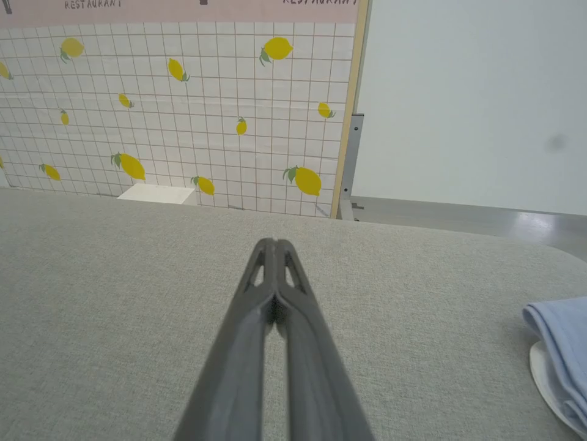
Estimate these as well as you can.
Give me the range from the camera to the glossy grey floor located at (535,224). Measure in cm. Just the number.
113.7
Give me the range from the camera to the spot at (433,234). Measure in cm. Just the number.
43.5
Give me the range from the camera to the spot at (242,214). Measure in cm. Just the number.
44.2
